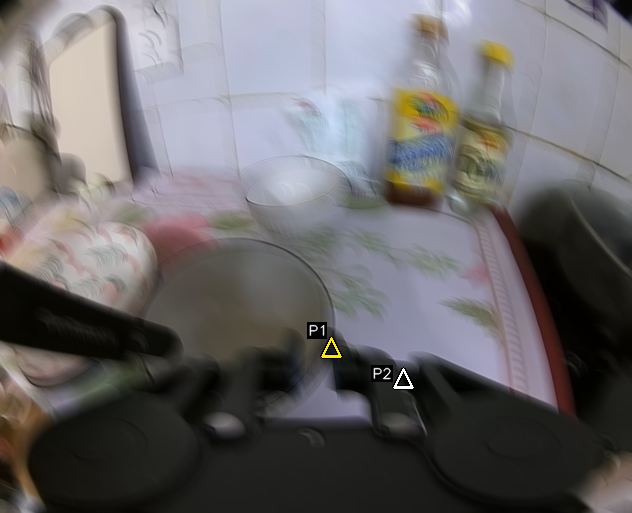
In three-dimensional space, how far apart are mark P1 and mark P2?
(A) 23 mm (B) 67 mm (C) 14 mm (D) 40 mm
D
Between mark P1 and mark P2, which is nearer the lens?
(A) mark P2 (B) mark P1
A
